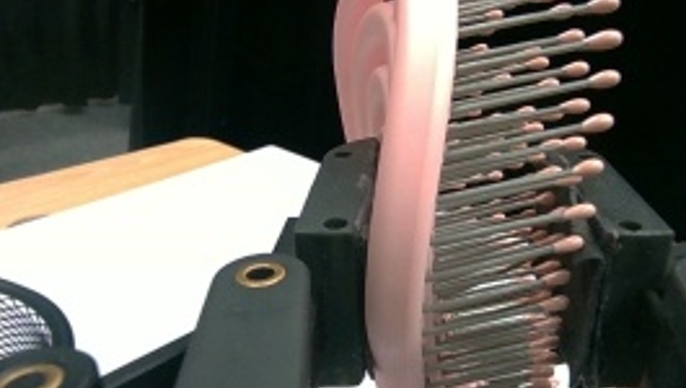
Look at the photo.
1. By how much does the camera's distance to the spot at pixel (130, 58) exceed its distance to the spot at pixel (658, 164)?
143.8 cm
2. how far the spot at pixel (337, 257) from the spot at pixel (565, 197)
4.0 cm
3. Less than 4 cm between the lens and the spot at pixel (361, 293)? (yes/no)
no
4. How far apart are the spot at pixel (635, 249) and the spot at pixel (130, 58) in real space, point to point?
257.9 cm
